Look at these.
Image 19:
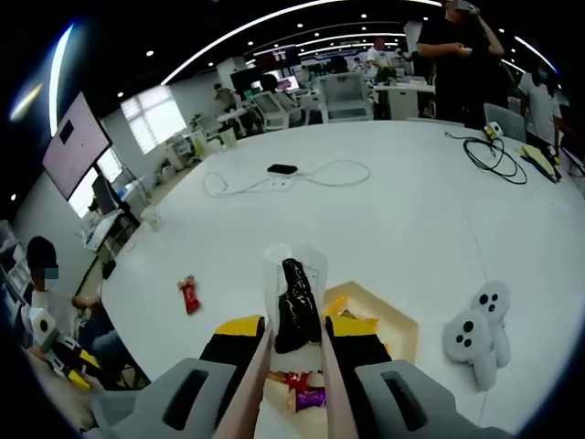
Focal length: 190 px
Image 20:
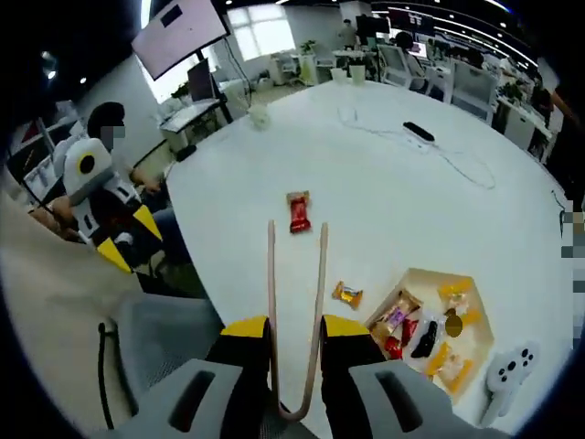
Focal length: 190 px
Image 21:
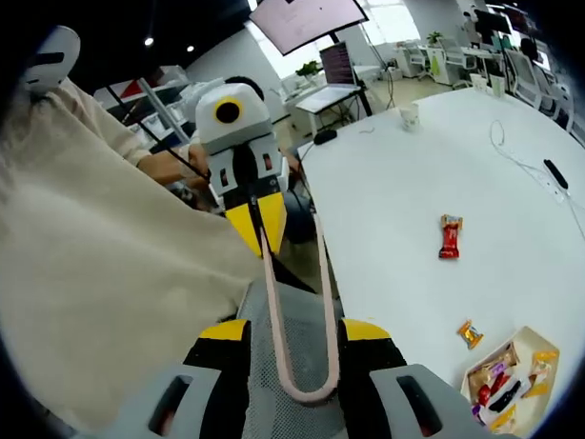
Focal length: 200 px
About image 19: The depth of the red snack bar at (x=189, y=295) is thirty-three centimetres.
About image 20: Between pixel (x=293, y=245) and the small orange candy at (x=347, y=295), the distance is twelve centimetres.
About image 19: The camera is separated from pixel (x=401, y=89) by one hundred seventy-two centimetres.
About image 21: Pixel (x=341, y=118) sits two hundred twenty-six centimetres from the camera.
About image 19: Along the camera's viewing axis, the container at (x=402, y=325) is twenty centimetres out.
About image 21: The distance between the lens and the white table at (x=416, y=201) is thirty-seven centimetres.
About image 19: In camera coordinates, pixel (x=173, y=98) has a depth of three hundred sixty-six centimetres.
